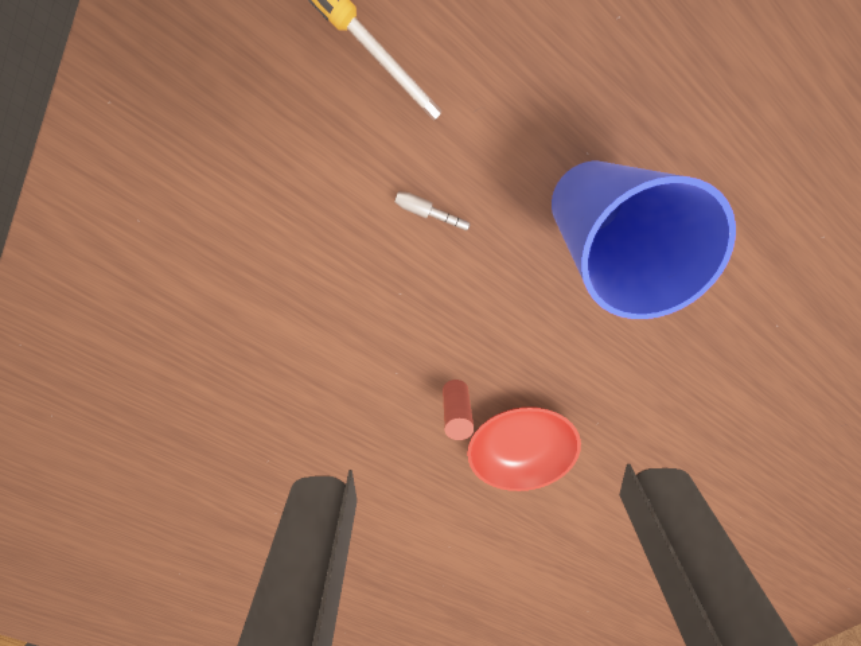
The off-center distance of the screwdriver at 349,20 from the gripper centerline is 2.3 in left.
In gripper coordinates, the vertical delta from the gripper's pointing axis to the screwdriver at 349,20 is 4.3 in up.
Along where the gripper points, the separation between its tips and the cup at 643,236 is 7.8 in.
With respect to the gripper tips, the lateral displacement of the bowl at 523,448 is 2.9 in right.
